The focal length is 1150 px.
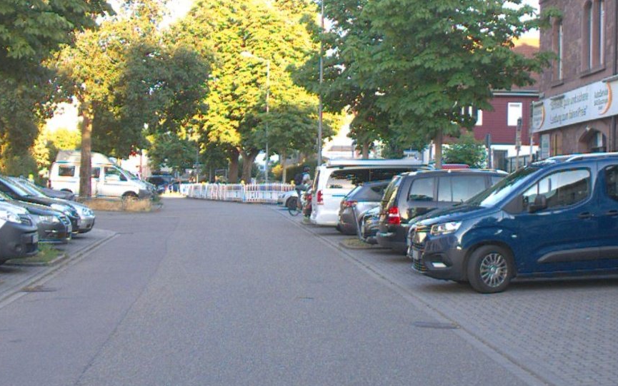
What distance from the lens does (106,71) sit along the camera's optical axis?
4801cm

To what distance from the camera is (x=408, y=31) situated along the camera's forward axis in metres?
25.6

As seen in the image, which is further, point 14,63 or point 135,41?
point 135,41

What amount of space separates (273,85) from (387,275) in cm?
5142

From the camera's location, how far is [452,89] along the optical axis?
26.1 metres

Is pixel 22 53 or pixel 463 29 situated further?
pixel 463 29

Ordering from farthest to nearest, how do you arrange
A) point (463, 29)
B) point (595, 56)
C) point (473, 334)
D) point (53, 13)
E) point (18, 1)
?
point (595, 56) > point (463, 29) > point (53, 13) > point (18, 1) > point (473, 334)

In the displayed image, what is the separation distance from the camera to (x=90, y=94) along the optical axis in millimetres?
47514

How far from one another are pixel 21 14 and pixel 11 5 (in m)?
0.52

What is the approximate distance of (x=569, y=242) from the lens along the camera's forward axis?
1591 cm

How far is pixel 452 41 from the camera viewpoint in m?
25.6

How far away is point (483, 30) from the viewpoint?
25612 millimetres

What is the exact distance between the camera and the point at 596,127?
34.0m

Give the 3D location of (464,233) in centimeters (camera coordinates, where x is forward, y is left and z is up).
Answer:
(1586, -213, -53)

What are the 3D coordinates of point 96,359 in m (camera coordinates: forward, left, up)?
(10.01, 1.85, -1.38)

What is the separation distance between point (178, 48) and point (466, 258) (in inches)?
1379

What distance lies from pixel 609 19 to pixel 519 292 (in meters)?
18.6

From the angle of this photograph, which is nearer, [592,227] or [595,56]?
[592,227]

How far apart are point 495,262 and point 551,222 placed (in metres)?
0.94

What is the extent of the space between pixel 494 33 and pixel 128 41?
25.0 metres

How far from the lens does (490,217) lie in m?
15.9

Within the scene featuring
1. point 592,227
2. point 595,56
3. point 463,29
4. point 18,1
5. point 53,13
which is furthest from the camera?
point 595,56

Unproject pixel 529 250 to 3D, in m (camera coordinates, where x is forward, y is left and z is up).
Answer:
(15.88, -3.03, -0.75)
